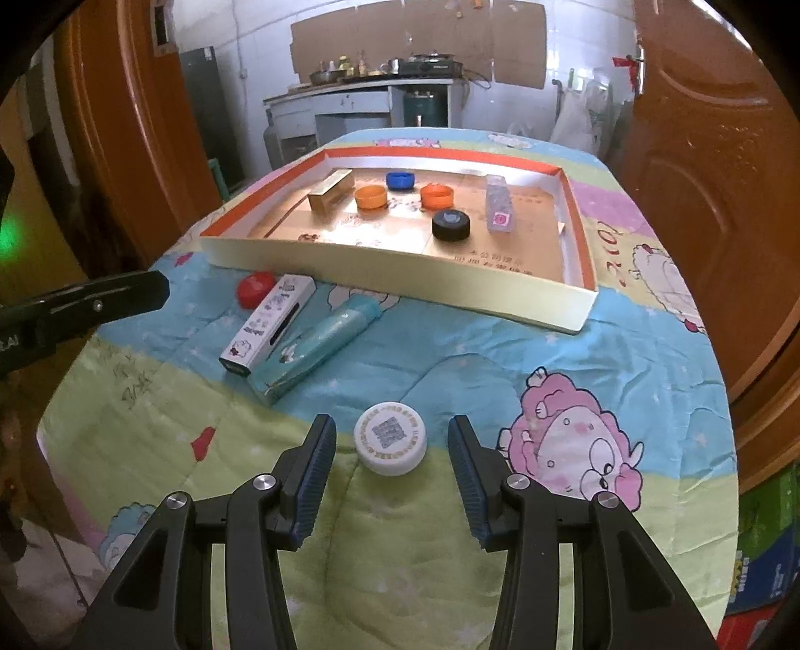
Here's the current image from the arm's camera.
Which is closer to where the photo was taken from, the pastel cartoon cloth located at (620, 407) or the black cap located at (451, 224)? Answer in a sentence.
When the pastel cartoon cloth located at (620, 407) and the black cap located at (451, 224) are compared by distance to the camera, the closer is the pastel cartoon cloth.
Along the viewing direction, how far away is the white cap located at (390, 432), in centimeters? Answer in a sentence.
The white cap located at (390, 432) sits 12.0cm from the camera.
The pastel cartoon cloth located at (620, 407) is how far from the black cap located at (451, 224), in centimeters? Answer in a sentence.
distance from the black cap located at (451, 224) to the pastel cartoon cloth located at (620, 407) is roughly 16.8cm
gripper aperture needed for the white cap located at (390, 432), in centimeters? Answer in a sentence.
From the image, the width of the white cap located at (390, 432) is estimated at 2.9cm.
